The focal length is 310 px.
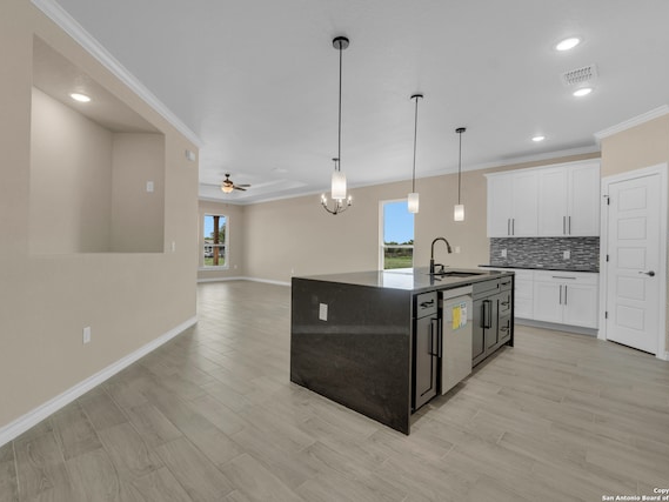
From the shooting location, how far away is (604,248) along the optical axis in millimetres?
4171

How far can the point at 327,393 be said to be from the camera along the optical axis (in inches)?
95.2

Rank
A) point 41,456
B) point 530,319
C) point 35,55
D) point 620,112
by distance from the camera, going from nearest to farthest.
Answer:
point 41,456 < point 35,55 < point 620,112 < point 530,319

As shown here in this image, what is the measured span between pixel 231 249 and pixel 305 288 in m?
8.60

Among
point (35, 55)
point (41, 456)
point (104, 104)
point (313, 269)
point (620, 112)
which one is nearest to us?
point (41, 456)

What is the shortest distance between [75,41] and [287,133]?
2496 mm

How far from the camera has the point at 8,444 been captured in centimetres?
176

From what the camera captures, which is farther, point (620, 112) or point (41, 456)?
point (620, 112)

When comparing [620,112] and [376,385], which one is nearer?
[376,385]

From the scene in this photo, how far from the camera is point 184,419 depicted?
2066mm

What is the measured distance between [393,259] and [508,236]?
8.72 feet

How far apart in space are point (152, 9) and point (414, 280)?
267cm

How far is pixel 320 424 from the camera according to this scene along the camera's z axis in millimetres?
2051

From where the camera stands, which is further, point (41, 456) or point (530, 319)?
point (530, 319)

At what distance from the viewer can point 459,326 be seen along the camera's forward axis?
2.47 m

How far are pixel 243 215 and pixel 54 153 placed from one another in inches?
318

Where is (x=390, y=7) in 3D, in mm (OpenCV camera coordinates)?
(365, -1587, 2036)

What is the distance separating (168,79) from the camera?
293 cm

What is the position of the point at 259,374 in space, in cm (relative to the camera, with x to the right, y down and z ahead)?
(-69, 113, 284)

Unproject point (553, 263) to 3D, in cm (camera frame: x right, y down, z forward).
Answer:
(351, 21, 509)

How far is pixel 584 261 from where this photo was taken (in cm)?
484

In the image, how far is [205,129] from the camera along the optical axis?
4244 millimetres

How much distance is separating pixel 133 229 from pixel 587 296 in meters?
5.96
